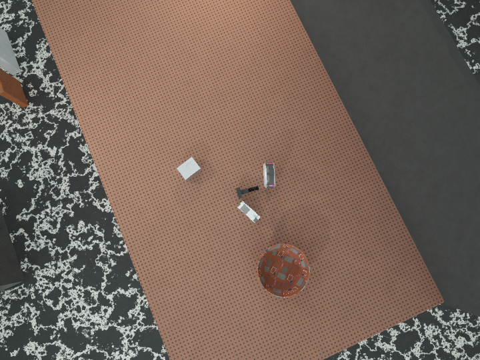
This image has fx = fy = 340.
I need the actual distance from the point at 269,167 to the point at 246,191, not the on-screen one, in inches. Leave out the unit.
4.6

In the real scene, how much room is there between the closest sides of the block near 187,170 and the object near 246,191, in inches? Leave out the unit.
5.4

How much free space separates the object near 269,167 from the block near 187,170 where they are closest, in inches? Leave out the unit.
8.5

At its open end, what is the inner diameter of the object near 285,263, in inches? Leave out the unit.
6.3

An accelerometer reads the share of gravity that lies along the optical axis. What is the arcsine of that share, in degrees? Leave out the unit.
81

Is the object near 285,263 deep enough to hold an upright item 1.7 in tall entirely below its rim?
yes

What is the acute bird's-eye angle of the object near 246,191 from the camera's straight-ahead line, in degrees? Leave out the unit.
78

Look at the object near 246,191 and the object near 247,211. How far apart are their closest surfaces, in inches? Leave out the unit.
0.5

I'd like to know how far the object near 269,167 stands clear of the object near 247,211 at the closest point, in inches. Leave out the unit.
3.4

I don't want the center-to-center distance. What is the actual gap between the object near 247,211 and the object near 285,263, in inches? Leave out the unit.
3.6

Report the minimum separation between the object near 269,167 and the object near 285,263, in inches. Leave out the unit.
7.4

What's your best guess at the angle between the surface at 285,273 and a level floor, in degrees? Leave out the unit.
0

